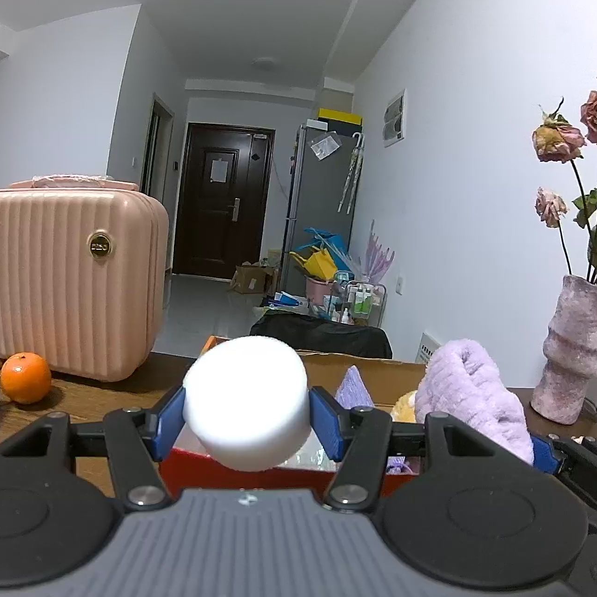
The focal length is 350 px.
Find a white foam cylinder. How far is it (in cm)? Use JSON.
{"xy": [247, 409], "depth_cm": 12.8}
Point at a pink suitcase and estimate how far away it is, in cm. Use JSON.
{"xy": [61, 261], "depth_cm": 35.1}
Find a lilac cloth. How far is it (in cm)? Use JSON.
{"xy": [461, 384], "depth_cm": 15.5}
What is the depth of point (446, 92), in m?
1.187
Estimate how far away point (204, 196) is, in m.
4.477
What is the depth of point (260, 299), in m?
3.941
